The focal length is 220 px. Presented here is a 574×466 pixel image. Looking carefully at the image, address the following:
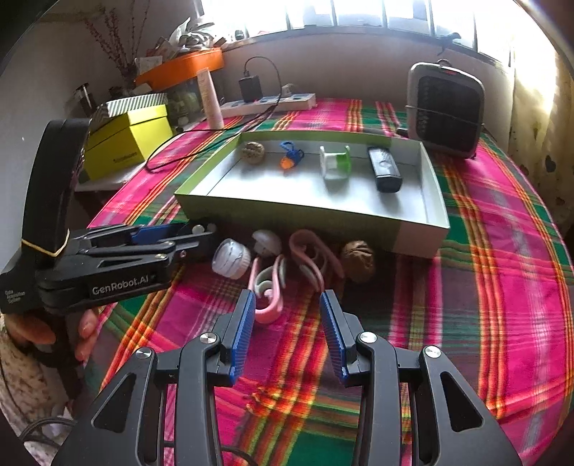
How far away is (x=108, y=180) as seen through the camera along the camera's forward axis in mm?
406

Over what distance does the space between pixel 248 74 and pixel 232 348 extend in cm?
57.6

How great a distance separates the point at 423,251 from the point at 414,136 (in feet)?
0.68

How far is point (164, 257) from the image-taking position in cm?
11.0

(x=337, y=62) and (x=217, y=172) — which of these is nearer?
(x=217, y=172)

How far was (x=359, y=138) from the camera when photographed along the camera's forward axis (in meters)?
0.23

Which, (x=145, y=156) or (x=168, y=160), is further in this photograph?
(x=145, y=156)

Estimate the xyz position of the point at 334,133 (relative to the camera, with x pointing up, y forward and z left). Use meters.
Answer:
(0.129, 0.242, -0.060)

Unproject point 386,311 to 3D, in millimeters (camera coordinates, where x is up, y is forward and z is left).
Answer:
(-48, 131, -67)

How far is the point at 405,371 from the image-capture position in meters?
0.06

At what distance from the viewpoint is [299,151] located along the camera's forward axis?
0.25m

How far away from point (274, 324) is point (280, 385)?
41 millimetres

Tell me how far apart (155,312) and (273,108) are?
44.2 cm

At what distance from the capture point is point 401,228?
0.14m

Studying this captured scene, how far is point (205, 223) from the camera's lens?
0.18 meters

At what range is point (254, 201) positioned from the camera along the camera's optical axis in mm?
167

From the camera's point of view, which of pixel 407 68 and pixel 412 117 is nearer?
pixel 412 117

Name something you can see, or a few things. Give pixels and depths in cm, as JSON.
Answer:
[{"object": "white cap", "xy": [231, 264], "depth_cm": 15.1}, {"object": "white knob", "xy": [266, 243], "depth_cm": 15.8}, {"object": "grey heater", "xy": [445, 109], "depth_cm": 19.5}, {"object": "shallow open box", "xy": [435, 201], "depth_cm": 15.3}]
